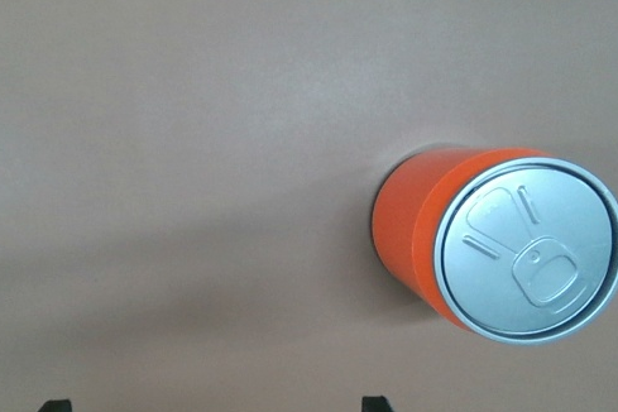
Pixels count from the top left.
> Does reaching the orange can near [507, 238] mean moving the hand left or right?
right
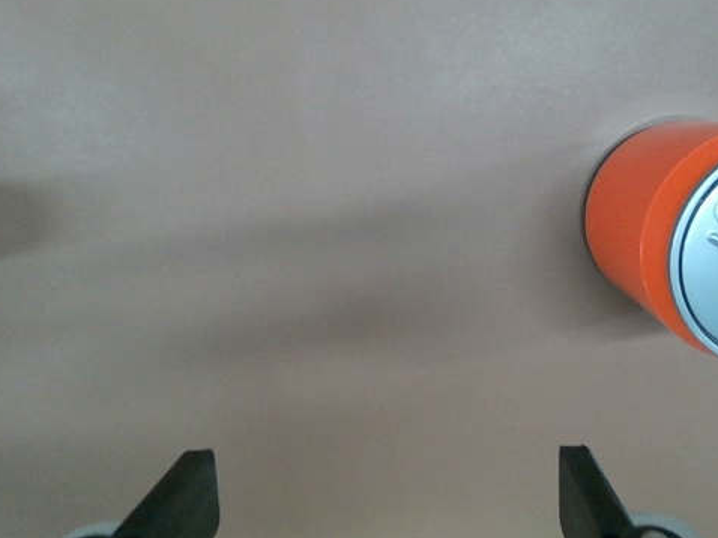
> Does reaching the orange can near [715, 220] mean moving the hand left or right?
right
